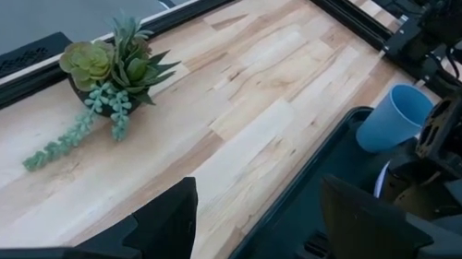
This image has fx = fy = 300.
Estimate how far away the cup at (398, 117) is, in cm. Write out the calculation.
Physical size: about 12.2 cm
Opposite edges: (371, 151), (421, 91)
Size in pixels = sqrt((421 - 371)^2 + (151 - 91)^2) = 78 px
Depth = focal length * physical size / size in pixels = 300 * 12.2 / 78 = 46.9 cm
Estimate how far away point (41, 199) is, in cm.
34.0
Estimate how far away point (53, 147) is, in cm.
36.6
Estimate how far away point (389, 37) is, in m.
0.72
